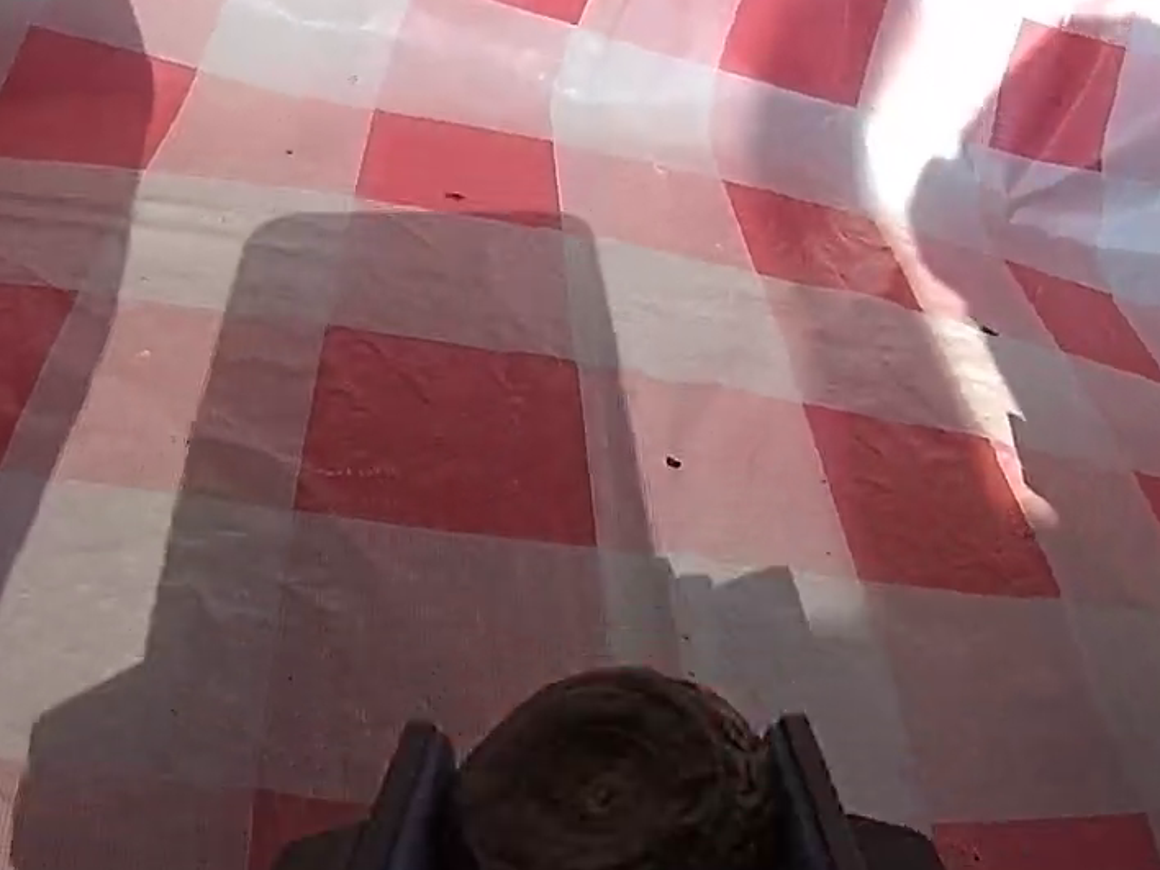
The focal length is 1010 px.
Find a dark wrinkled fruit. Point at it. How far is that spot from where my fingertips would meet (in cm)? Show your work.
Where the fingertips would meet: at (610, 767), depth ≈ 13.1 cm
Dark wrinkled fruit: at (611, 847), depth ≈ 9.7 cm
Forward = object depth - fingertip depth = 9.7 - 13.1 = -3.4 cm
Right of the fingertips ≈ 0.0 cm
Down from the fingertips ≈ 0.0 cm
Total distance = √(forward² + right² + down²) = √((-3.4)² + 0.0² + 0.0²) = 3.4 cm
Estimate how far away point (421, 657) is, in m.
0.160
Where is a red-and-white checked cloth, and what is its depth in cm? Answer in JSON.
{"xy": [538, 153], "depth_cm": 29.2}
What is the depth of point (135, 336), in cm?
19.1
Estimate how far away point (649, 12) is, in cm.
31.0
